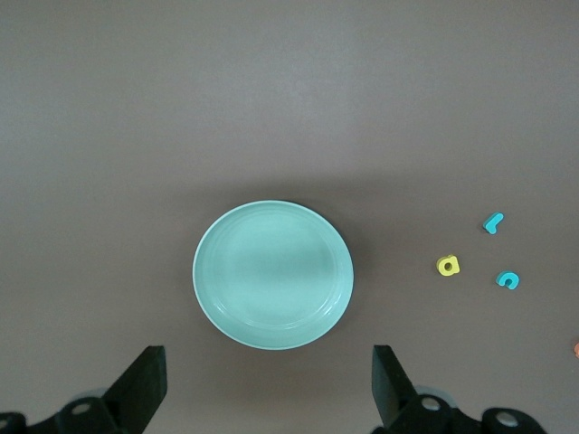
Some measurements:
1. How far do the arm's fingertips sit from the green plate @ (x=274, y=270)? Give it in millimeters. Return JSON.
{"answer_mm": 287}
